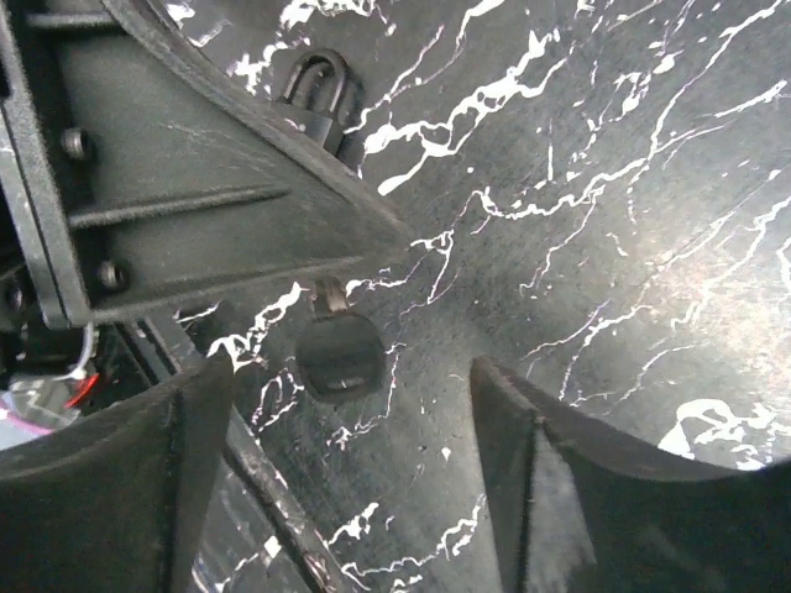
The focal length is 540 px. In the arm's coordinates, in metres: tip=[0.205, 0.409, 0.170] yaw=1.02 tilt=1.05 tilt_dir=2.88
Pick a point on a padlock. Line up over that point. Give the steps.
Padlock: at (328, 126)
Where the gripper would land: (349, 365)
Error right in the image: about -0.079 m
Error up in the image: about 0.134 m
Image right, in the arm's axes = (cos(yaw), sin(yaw)) = (cos(1.02), sin(1.02)) = (0.523, 0.852)
Image up, in the arm's axes = (-sin(yaw), cos(yaw)) = (-0.852, 0.523)
Move = error right * image right + error up * image up = -0.079 * (0.523, 0.852) + 0.134 * (-0.852, 0.523) = (-0.155, 0.003) m
New position = tip + move = (0.205, 0.409) + (-0.155, 0.003) = (0.050, 0.412) m
Length of the move = sqrt((-0.155)^2 + 0.003^2) = 0.155 m
Lined up already (within 0.02 m)? 0.155 >= 0.02, so no
